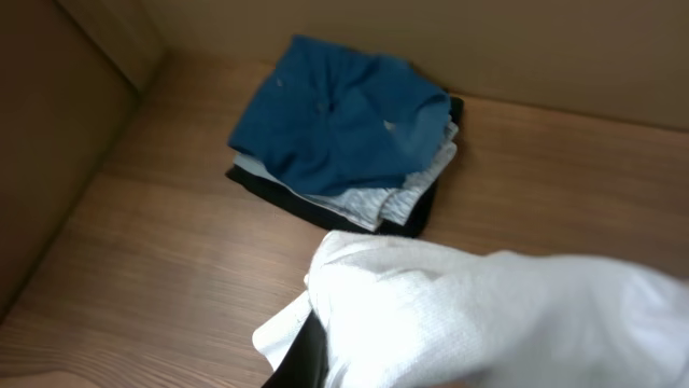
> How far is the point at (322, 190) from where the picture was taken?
~43.6 centimetres
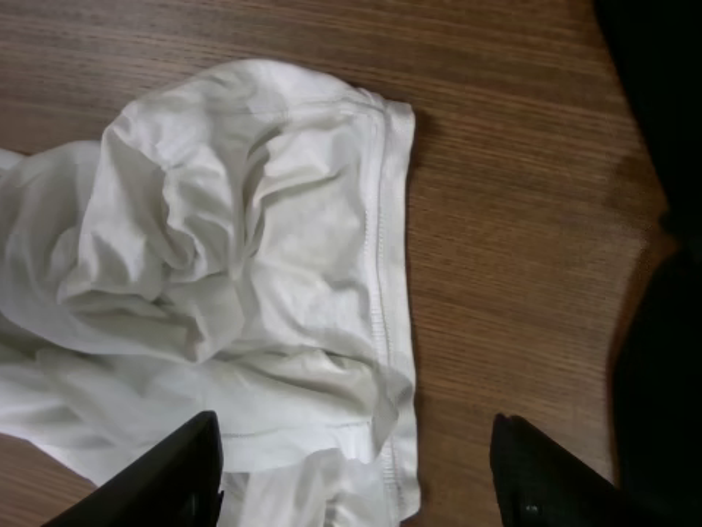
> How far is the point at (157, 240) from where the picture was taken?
~23.4 centimetres
